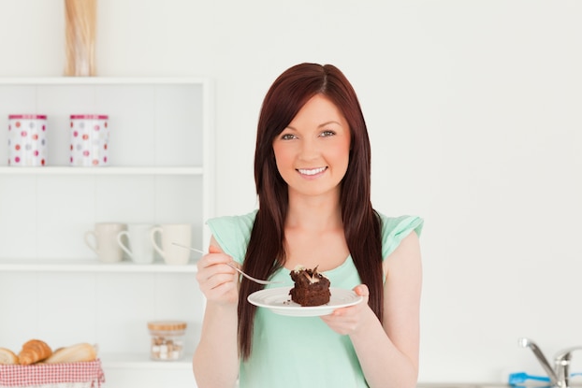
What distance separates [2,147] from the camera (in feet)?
8.33

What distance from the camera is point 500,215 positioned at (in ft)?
8.23

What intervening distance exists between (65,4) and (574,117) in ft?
4.91

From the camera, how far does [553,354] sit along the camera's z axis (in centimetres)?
251

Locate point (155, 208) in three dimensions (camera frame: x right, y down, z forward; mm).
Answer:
(-395, 44, 2521)

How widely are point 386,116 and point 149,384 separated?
3.36 ft

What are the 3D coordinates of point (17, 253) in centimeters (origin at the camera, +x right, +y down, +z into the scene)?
(-81, 18, 254)

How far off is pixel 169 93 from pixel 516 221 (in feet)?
3.53

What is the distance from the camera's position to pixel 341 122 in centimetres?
134

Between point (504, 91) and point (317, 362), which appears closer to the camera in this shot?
point (317, 362)

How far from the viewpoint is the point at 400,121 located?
2.50m

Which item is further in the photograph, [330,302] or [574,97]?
[574,97]

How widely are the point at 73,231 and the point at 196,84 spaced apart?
565mm

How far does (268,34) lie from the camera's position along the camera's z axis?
2.50 metres

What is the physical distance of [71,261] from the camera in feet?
8.18

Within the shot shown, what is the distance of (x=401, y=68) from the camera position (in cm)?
250

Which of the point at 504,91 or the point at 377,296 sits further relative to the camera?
the point at 504,91

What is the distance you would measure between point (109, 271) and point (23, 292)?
264 millimetres

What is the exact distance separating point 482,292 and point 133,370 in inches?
40.4

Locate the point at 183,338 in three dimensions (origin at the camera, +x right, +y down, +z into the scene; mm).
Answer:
(-305, 413, 2455)

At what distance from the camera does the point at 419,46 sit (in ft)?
8.18
